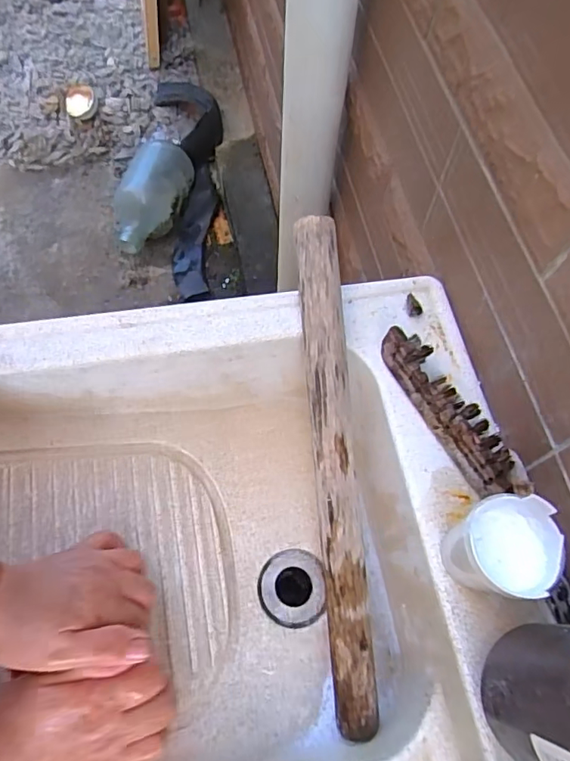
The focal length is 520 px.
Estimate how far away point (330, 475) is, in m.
0.397
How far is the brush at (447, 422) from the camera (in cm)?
39.7
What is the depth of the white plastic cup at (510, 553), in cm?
33.9
